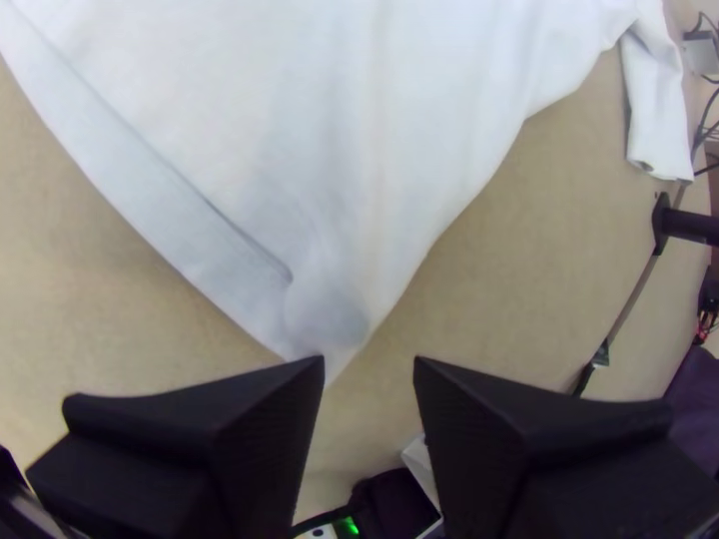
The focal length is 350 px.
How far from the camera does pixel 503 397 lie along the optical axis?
60 mm

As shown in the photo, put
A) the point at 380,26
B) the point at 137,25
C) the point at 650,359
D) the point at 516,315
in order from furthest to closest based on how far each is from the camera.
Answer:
the point at 650,359 → the point at 516,315 → the point at 380,26 → the point at 137,25

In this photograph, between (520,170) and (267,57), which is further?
(520,170)

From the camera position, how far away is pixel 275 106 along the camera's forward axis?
0.12 meters

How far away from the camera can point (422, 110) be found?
0.14m

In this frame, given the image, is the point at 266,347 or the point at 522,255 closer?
the point at 266,347

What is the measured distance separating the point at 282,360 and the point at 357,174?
0.288ft

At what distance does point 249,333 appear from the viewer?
0.462 ft

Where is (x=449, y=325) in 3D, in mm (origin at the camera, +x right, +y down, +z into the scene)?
(47, 30, 175)

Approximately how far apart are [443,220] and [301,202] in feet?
0.21

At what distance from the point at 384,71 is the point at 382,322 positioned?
11.6 cm

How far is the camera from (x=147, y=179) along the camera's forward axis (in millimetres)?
114

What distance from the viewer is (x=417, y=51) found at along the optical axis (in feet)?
0.45

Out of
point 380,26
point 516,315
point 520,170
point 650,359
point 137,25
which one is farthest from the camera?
point 650,359

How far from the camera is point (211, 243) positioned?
0.420 feet

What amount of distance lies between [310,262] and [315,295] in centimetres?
1.4

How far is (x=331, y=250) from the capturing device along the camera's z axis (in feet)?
0.47

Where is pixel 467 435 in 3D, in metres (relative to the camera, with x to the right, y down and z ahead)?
(0.023, 0.035, 0.065)

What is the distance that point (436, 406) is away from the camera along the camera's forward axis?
8.6cm

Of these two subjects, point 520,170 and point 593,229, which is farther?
point 593,229

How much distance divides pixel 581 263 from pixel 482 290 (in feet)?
0.31

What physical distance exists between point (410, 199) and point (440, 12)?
0.338 feet

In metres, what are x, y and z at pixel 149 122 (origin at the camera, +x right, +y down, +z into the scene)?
(-0.083, -0.058, 0.109)
